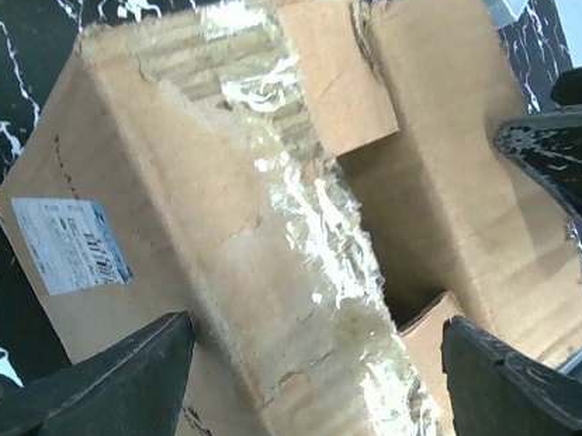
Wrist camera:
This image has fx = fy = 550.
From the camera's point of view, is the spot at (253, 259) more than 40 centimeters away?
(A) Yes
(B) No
B
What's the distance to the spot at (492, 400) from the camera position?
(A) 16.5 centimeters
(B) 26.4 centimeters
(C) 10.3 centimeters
C
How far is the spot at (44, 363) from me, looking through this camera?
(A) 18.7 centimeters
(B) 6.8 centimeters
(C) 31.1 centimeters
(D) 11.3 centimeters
C
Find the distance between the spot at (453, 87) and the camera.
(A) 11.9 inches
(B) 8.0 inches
B
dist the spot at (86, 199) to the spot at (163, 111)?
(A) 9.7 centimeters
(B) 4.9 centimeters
B
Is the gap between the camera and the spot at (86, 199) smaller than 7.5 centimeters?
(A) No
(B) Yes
A
